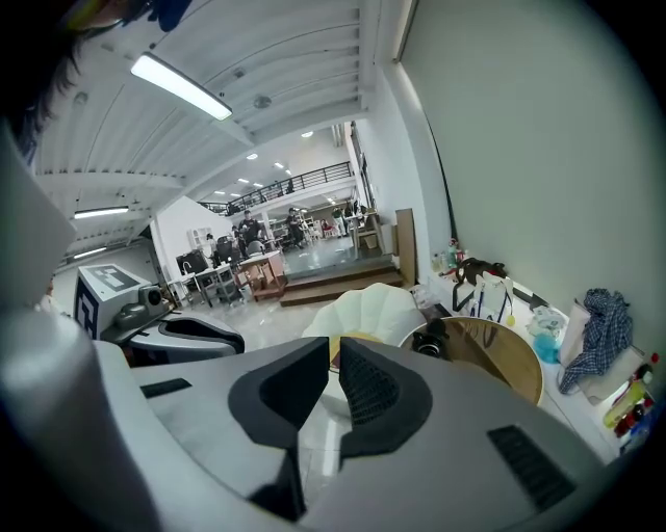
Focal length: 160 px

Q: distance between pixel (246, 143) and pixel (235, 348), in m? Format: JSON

{"estimate_m": 3.03}

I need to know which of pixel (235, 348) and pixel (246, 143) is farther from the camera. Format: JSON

{"estimate": "pixel (246, 143)"}

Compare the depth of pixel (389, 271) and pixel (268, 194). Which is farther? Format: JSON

{"estimate": "pixel (268, 194)"}

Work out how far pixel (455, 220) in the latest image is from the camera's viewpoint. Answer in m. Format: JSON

{"estimate_m": 1.19}

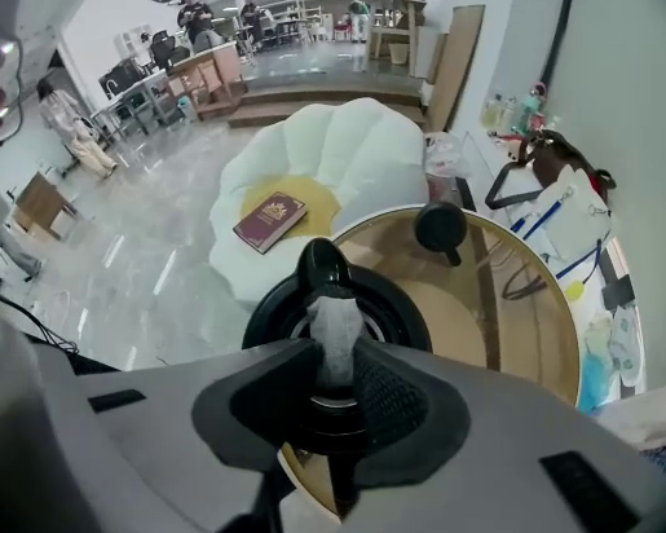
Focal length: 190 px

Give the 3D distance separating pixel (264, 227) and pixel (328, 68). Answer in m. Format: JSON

{"estimate_m": 2.22}

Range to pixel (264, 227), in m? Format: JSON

{"estimate_m": 0.63}

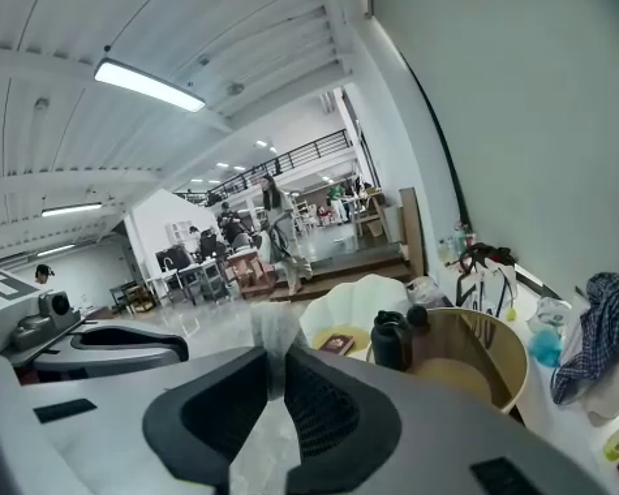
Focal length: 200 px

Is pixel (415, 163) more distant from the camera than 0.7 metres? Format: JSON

{"estimate": true}

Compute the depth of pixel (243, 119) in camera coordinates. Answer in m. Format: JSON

{"estimate_m": 2.57}

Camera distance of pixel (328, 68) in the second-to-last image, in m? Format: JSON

{"estimate_m": 1.53}

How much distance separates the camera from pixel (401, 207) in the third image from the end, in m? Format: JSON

{"estimate_m": 1.88}

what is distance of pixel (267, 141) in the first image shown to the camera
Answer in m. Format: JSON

{"estimate_m": 2.09}

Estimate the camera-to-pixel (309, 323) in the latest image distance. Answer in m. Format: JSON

{"estimate_m": 1.43}

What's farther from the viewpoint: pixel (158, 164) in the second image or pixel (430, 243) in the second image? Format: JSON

{"estimate": "pixel (158, 164) in the second image"}

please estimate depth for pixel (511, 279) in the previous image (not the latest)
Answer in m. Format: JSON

{"estimate_m": 0.44}

